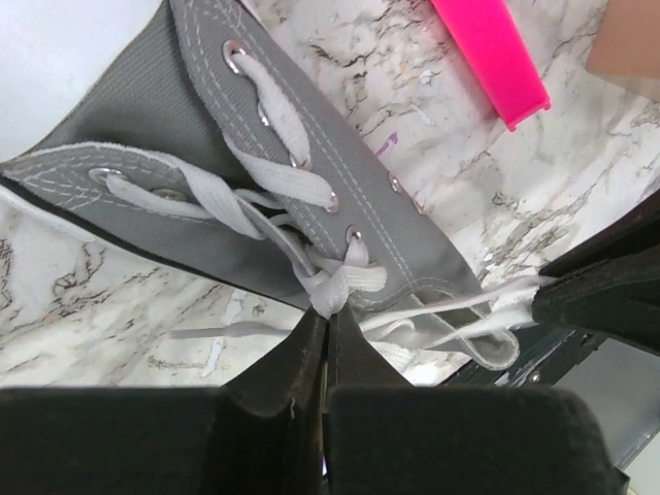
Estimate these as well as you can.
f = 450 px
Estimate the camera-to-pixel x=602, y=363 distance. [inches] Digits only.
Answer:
19.0
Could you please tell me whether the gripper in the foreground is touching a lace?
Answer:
Yes, the dark gripper at the bottom is holding a pale lace.
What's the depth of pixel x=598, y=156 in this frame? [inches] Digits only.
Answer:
12.6
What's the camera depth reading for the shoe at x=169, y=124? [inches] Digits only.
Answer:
4.6
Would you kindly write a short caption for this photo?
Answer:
Robot grippers handling the laces of a grey shoe
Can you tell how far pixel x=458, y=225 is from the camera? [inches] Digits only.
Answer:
10.4
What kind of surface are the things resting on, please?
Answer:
A white, marble-patterned surface
